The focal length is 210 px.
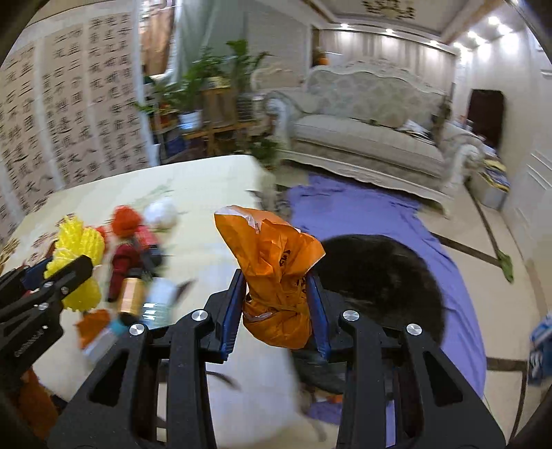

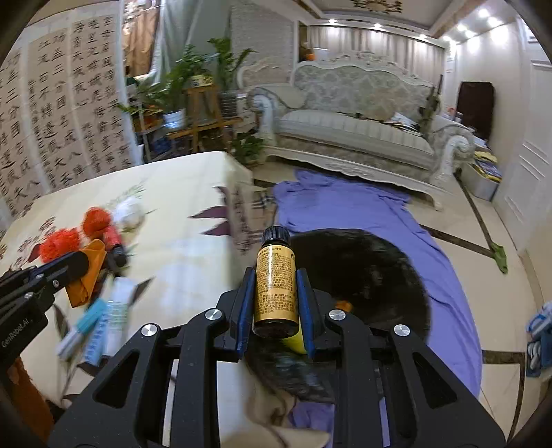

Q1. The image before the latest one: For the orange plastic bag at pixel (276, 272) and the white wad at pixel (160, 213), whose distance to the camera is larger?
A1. the white wad

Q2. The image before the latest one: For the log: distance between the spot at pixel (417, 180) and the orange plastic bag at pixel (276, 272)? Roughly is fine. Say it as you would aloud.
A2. one hundred sixty-six centimetres

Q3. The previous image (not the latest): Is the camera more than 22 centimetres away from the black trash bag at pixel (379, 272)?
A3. yes

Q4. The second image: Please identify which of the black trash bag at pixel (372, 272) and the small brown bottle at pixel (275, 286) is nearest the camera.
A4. the small brown bottle

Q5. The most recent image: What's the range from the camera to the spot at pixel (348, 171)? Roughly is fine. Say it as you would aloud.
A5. one hundred fifty-six centimetres

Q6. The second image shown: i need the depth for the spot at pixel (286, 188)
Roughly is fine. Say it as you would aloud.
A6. one hundred fifty-two centimetres

